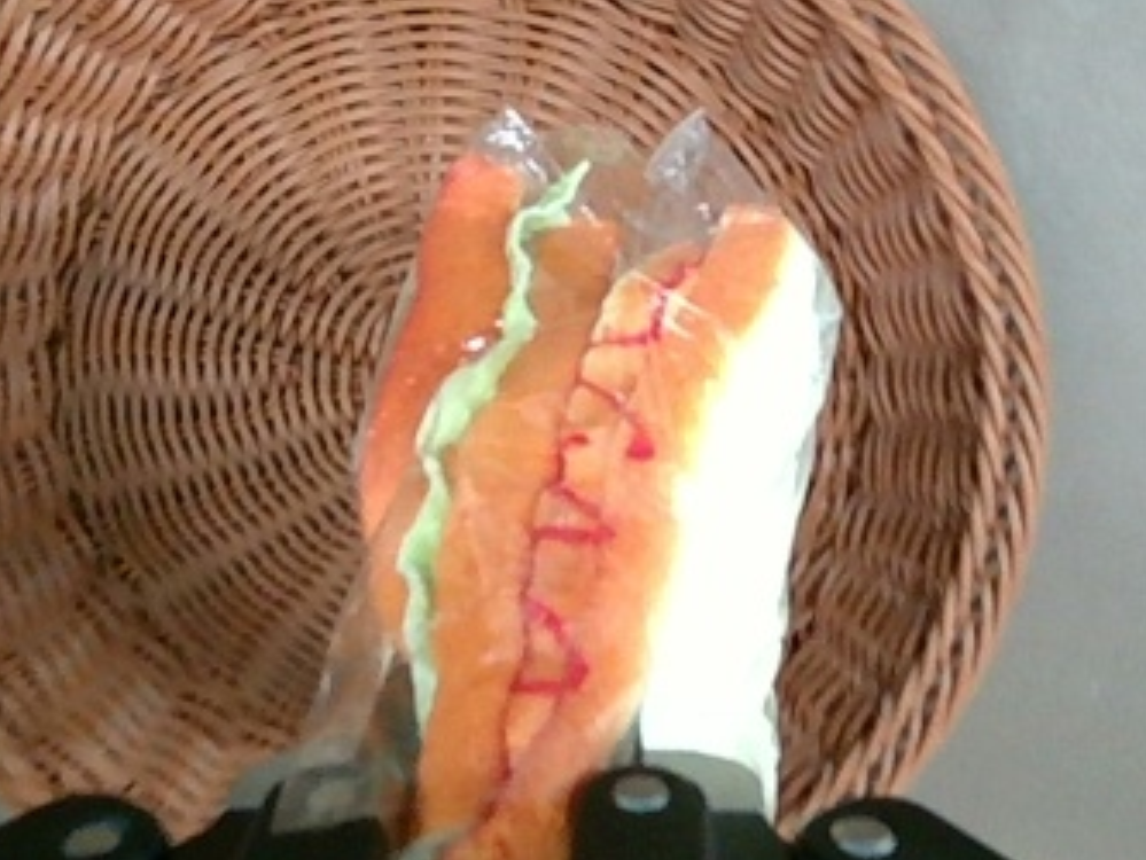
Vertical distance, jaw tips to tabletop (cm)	21.0
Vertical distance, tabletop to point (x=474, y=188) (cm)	17.9
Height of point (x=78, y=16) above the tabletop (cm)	4.4
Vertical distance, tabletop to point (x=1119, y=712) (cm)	0.0
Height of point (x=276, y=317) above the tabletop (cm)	1.7
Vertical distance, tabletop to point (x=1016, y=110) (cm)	0.0
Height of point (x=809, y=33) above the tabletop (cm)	5.0
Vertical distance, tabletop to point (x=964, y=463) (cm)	5.4
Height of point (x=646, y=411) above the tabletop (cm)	22.6
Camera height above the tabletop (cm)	36.8
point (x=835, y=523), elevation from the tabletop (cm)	1.7
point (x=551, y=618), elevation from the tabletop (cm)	24.8
